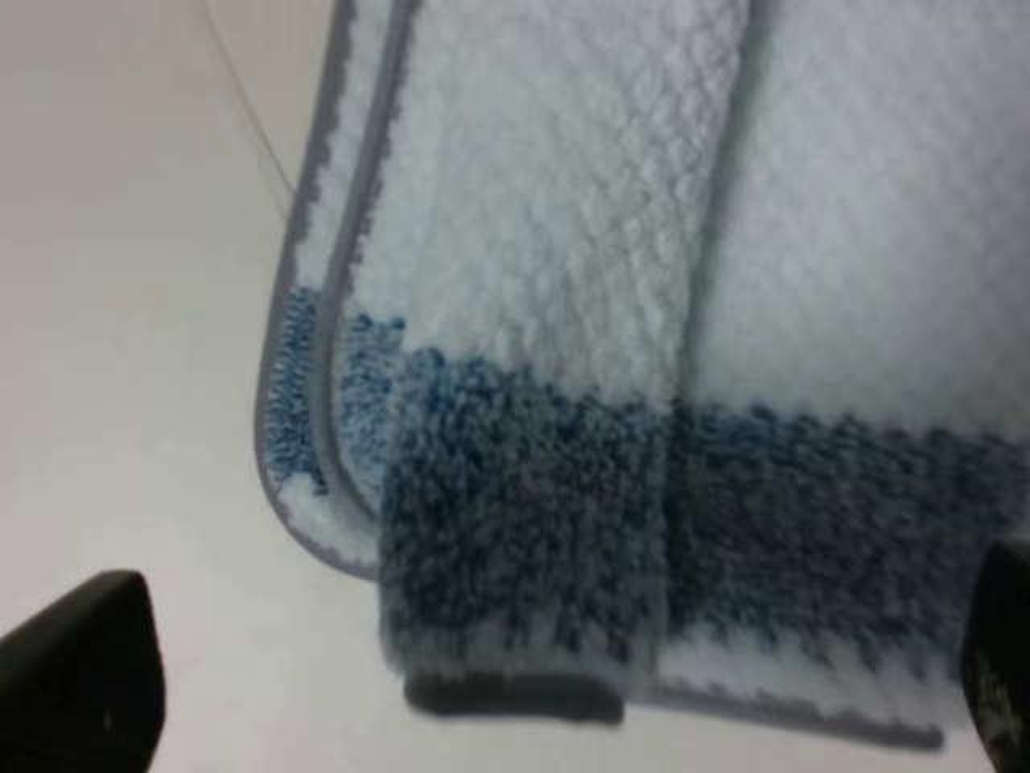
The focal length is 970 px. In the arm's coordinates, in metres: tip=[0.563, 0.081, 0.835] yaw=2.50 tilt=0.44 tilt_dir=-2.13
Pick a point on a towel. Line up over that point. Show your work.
Towel: pixel (649, 334)
Going straight down, the gripper lands at: (552, 582)
Gap right in the picture: about 0.018 m
Gap up in the picture: about 0.042 m
Picture right, in the arm's axes = (cos(yaw), sin(yaw)) = (cos(2.50), sin(2.50)) = (-0.801, 0.598)
Picture up, in the arm's axes = (-sin(yaw), cos(yaw)) = (-0.598, -0.801)
Move = gap right * picture right + gap up * picture up = 0.018 * (-0.801, 0.598) + 0.042 * (-0.598, -0.801) = (-0.040, -0.023) m
New position = tip + move = (0.563, 0.081) + (-0.040, -0.023) = (0.523, 0.058) m
Distance to move = sqrt((-0.040)^2 + (-0.023)^2) = 0.046 m
Already lined up (within 0.02 m)? 0.046 >= 0.02, so no
